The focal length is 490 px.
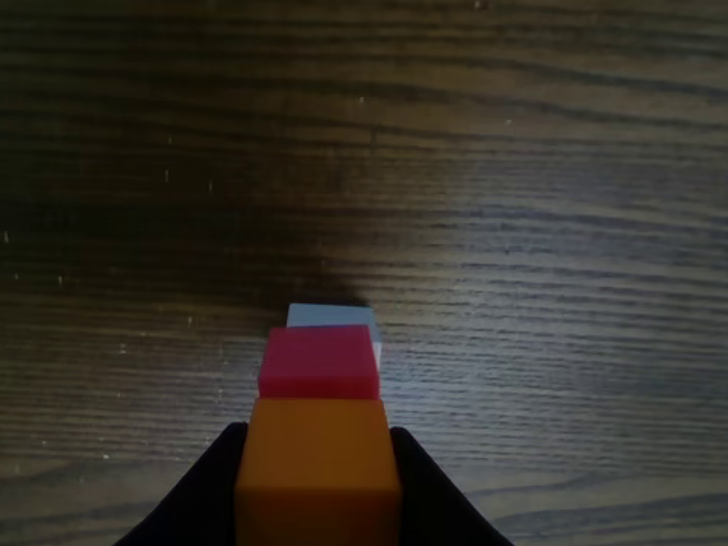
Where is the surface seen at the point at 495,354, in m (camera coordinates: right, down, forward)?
(0.042, 0.026, 0.163)

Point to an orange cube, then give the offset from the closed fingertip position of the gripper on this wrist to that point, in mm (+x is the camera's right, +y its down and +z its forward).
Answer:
(319, 454), offset (3, -7, -18)

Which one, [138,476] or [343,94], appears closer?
[343,94]

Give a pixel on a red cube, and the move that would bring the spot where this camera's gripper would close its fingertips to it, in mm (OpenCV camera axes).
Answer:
(323, 364), offset (1, -16, 9)

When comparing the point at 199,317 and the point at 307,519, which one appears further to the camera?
the point at 199,317

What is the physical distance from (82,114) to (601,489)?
8.24 inches

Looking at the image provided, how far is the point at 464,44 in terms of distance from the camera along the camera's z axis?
0.137m

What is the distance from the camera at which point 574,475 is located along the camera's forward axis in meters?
0.179

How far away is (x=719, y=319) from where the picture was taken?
0.166 metres

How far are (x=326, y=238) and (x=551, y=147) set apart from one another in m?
0.070

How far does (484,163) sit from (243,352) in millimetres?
93

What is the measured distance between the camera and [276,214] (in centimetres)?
14.4

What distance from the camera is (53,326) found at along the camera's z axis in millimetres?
147

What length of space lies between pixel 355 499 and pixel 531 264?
105mm

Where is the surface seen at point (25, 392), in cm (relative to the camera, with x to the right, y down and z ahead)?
(-11.3, 4.0, 15.2)

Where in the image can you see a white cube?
(329, 317)

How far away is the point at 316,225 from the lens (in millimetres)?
146

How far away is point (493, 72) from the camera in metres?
0.139

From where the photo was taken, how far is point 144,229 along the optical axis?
5.56 inches

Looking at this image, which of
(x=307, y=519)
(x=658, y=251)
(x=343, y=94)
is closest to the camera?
(x=307, y=519)
